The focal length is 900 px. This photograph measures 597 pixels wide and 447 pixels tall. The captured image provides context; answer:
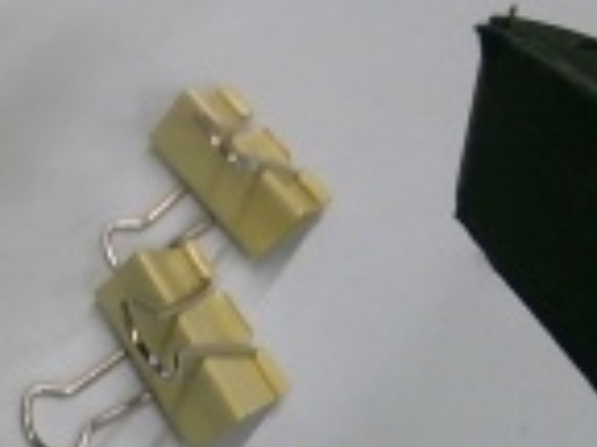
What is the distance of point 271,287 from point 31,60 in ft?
0.28

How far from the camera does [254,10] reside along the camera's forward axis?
26.1 centimetres

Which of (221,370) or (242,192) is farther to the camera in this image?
(242,192)

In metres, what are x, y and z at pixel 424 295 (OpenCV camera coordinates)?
(0.031, 0.018, 0.242)

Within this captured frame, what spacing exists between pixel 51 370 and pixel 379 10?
0.15 m

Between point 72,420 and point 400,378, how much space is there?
8.1 centimetres

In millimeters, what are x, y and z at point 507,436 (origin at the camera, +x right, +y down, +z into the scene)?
(49, 51, 234)

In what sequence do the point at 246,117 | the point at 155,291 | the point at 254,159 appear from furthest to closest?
the point at 246,117 > the point at 254,159 > the point at 155,291

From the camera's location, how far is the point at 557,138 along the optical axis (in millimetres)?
101

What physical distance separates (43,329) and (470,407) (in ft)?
0.35

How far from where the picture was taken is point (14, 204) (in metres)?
0.21

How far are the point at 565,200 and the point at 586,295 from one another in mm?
10

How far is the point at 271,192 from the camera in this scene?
0.21m

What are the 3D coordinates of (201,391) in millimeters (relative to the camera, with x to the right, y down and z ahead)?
(-21, 35, 192)

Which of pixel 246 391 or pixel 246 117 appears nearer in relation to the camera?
pixel 246 391

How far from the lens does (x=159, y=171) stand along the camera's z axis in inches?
8.96

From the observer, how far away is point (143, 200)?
8.76 inches

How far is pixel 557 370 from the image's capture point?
9.76 inches

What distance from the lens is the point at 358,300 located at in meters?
0.23

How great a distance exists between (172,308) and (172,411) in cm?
2.4

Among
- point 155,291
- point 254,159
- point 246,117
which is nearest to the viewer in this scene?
point 155,291

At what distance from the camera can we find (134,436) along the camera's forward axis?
0.651 ft
